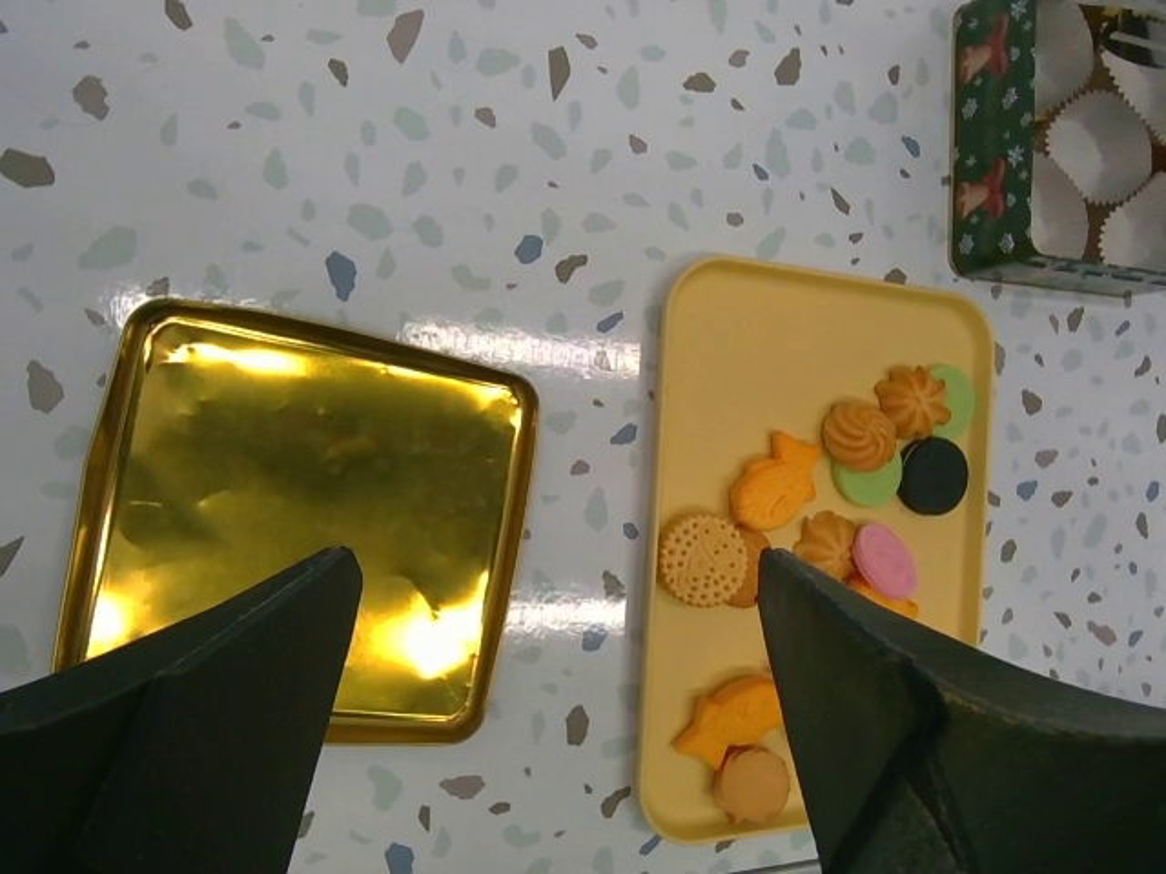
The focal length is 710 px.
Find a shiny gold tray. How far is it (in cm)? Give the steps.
Position in the image: (261, 437)
Opposite edges: (84, 479), (511, 573)
Size in pixels = √((511 − 84)² + (573 − 479)²) = 437 px
Physical size ≈ 18.2 cm
Distance = focal length × physical size / size in pixels = 710 × 18.2 / 437 = 29.6 cm
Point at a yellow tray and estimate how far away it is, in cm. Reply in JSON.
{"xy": [767, 341], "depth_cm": 38.8}
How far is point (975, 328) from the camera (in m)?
0.431
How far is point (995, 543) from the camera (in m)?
0.449
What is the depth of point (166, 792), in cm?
7.9
